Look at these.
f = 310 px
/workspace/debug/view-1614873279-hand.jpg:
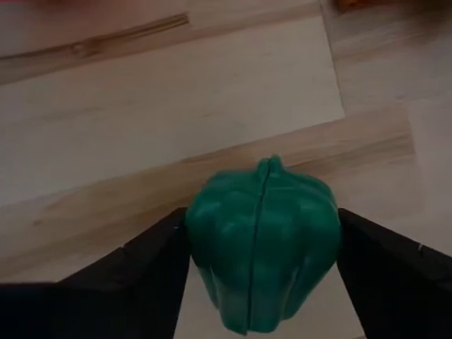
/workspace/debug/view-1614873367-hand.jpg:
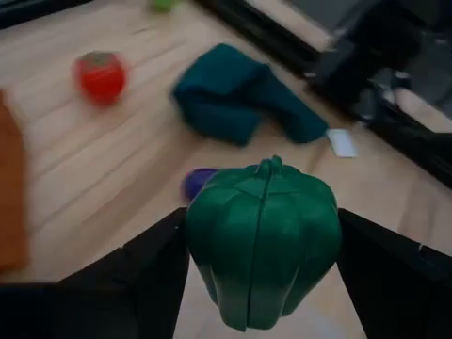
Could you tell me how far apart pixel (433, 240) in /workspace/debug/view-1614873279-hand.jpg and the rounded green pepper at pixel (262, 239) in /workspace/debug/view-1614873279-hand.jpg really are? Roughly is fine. ~94mm
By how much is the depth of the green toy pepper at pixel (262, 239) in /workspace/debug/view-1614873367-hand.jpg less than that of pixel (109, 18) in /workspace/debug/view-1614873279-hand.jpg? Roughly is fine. 38mm
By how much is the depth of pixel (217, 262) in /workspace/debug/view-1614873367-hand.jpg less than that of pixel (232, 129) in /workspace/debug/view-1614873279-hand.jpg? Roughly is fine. 38mm
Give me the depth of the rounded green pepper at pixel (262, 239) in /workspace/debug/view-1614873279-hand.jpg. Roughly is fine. ~80mm
